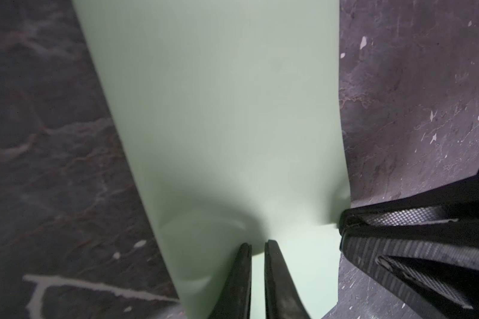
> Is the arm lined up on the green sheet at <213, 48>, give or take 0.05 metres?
no
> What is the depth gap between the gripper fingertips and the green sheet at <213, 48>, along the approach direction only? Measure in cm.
around 1.3 centimetres
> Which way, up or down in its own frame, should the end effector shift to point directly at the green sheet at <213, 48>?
up
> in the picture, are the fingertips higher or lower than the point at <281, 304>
higher
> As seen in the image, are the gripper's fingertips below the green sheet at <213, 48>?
yes
